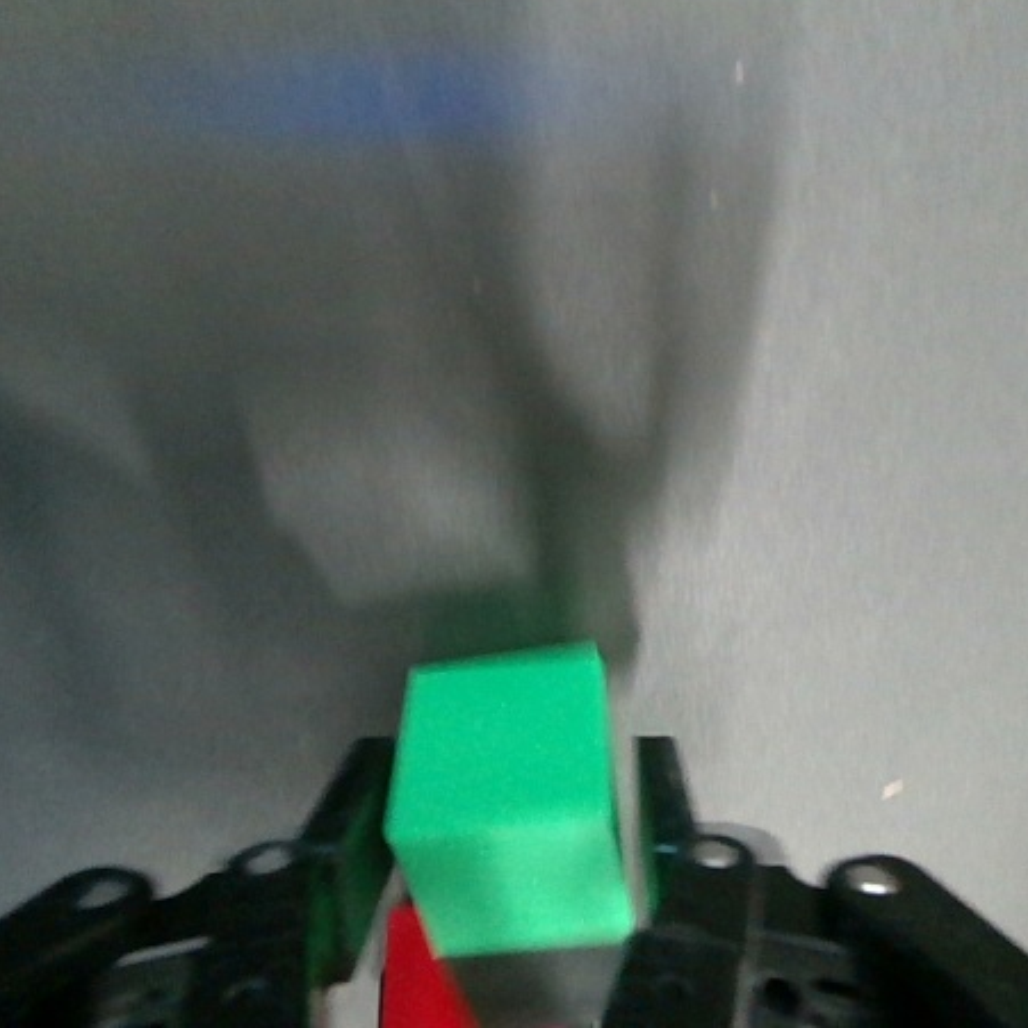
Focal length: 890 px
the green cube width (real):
3.3 cm.
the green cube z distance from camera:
12.9 cm.
